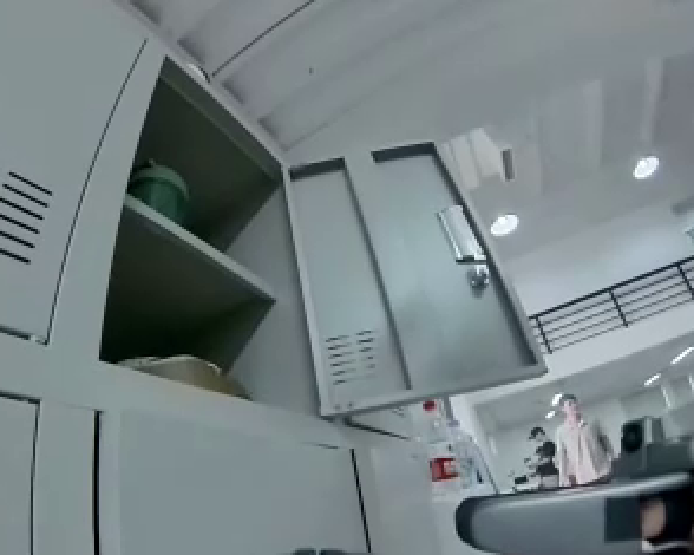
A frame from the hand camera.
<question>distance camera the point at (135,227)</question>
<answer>33.5 centimetres</answer>
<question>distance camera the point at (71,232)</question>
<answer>18.9 centimetres</answer>
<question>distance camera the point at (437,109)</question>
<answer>153.6 centimetres</answer>
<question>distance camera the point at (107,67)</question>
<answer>29.3 centimetres</answer>
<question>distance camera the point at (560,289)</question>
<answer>570.3 centimetres</answer>
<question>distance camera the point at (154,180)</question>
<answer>43.3 centimetres</answer>
